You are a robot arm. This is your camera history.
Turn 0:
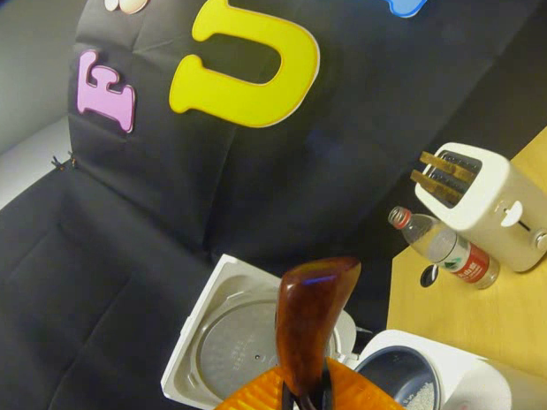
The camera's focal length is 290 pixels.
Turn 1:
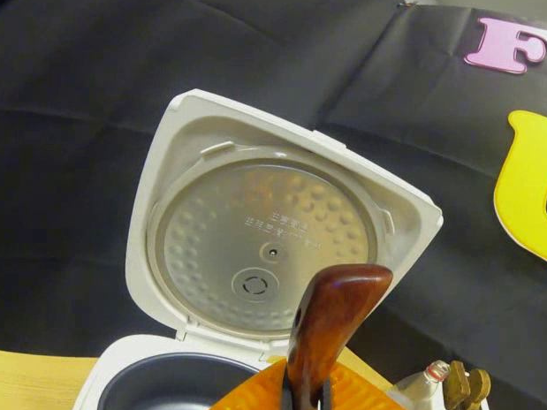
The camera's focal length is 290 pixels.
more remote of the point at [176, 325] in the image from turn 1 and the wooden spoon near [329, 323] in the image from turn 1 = point at [176, 325] in the image from turn 1
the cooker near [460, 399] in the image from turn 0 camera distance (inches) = 5
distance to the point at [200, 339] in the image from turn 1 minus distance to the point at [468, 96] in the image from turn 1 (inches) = -12
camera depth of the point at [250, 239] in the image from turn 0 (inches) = 32
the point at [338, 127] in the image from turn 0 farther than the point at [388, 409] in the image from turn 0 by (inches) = 19
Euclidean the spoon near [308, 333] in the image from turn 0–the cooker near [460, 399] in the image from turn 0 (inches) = 6
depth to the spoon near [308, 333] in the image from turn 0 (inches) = 3
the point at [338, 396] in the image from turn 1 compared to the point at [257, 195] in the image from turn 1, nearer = point at [338, 396] in the image from turn 1
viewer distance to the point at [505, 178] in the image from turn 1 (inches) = 17
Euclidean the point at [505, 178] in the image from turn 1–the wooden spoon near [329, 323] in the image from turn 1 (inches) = 23
